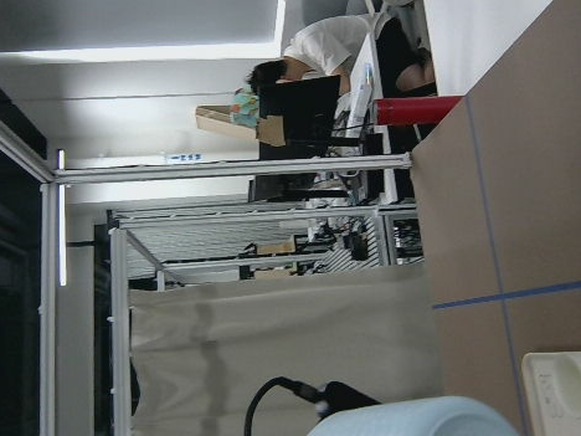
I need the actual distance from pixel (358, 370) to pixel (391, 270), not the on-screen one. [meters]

about 0.363 m

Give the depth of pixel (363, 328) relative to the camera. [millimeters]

about 1984 mm

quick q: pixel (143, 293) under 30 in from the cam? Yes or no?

no

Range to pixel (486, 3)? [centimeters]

about 123.5 cm

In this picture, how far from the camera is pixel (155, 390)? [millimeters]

about 1919 mm

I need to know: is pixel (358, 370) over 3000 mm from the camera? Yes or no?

no

